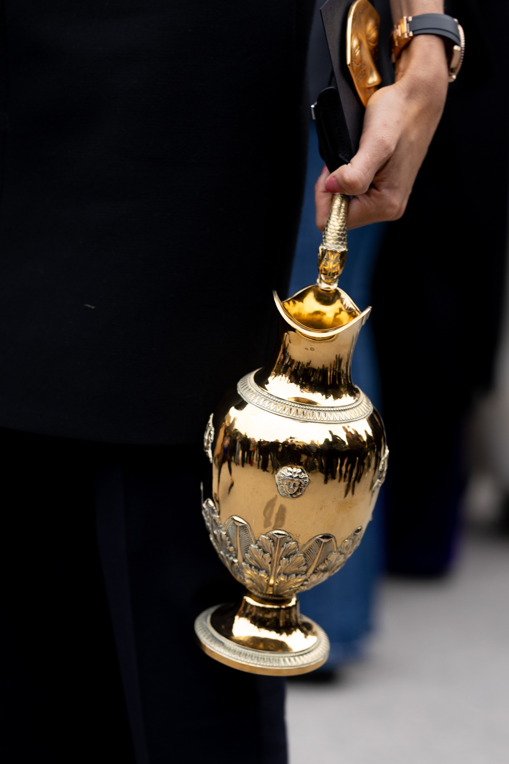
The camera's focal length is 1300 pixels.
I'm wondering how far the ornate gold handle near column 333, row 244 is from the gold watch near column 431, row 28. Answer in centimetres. 20.9 centimeters.
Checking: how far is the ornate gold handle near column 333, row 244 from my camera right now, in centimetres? 104.7 centimeters.
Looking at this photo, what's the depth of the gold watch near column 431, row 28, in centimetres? 109.3 centimeters.
